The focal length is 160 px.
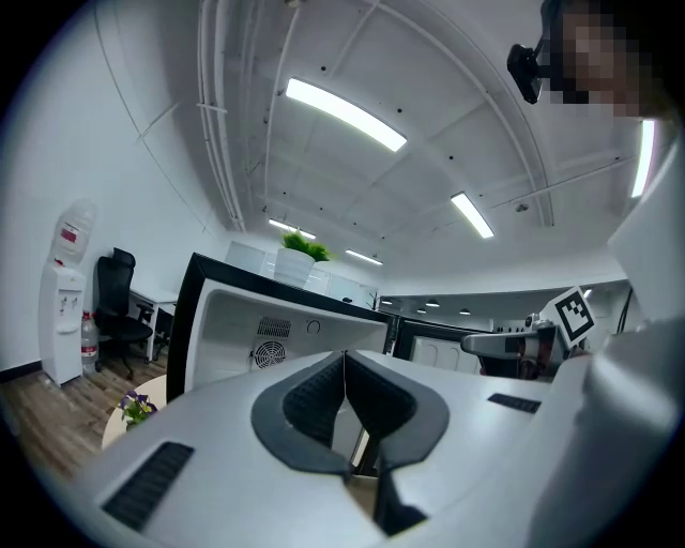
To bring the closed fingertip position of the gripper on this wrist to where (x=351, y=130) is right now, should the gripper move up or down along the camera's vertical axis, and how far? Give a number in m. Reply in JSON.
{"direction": "up", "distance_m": 2.342}

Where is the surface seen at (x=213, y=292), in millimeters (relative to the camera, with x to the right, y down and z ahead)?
(-144, 22, 152)

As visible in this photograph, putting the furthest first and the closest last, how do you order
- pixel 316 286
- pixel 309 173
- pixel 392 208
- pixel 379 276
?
pixel 379 276, pixel 316 286, pixel 392 208, pixel 309 173

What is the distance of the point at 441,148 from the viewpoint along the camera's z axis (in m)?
1.940

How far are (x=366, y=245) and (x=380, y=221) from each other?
1.408m

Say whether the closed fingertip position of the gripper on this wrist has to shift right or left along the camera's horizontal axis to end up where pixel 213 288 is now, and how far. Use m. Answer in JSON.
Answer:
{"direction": "left", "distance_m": 0.150}

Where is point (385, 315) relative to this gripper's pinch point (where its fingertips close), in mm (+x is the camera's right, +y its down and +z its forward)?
(97, 49, 270)

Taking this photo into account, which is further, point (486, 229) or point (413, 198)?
point (413, 198)

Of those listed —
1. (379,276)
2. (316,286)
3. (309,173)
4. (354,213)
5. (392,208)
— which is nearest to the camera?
(309,173)

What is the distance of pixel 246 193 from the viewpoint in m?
3.381

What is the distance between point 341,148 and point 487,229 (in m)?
2.918

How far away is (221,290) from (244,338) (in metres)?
0.257

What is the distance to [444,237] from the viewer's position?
391.8 centimetres

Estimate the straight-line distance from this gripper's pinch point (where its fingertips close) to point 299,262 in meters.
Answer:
0.323

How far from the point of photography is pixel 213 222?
10.092 ft

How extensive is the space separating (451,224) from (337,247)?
11.506ft

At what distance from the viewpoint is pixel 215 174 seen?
2028 mm

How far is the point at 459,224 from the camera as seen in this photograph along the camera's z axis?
10.989ft

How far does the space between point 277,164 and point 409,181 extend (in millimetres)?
2737

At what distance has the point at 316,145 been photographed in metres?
2.437

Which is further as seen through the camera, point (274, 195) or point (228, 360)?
point (274, 195)

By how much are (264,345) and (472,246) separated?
192.54 inches

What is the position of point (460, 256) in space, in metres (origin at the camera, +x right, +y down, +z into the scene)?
(3.166, -0.453, 3.763)

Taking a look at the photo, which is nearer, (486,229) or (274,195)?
(486,229)

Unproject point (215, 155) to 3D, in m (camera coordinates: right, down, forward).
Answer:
(-1.804, -1.673, 1.633)

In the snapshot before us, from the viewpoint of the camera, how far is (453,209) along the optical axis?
9.981ft

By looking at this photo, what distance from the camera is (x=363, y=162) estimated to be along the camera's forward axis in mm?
2642
